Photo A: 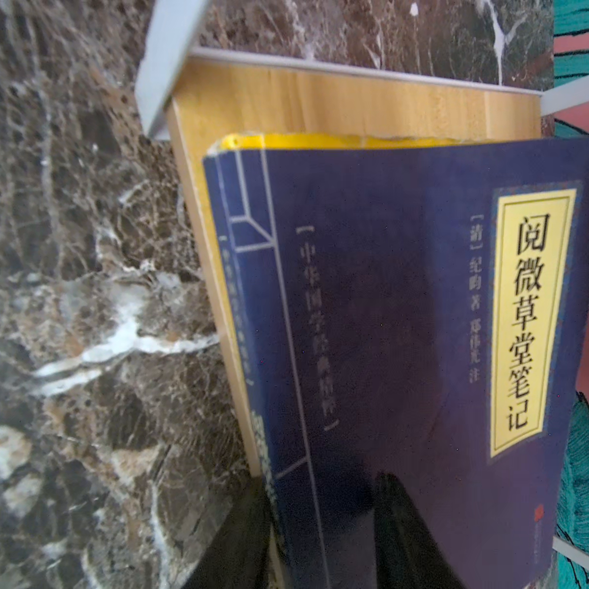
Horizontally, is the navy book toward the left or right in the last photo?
Right

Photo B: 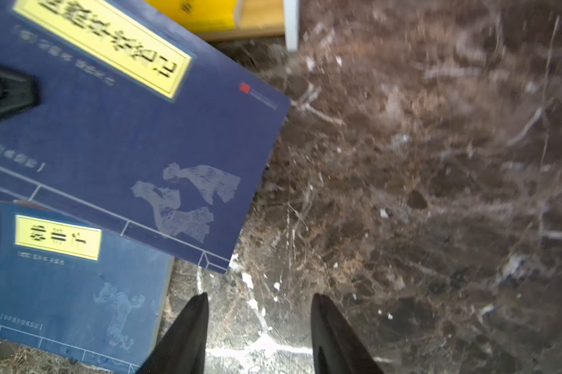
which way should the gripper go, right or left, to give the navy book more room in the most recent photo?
Right

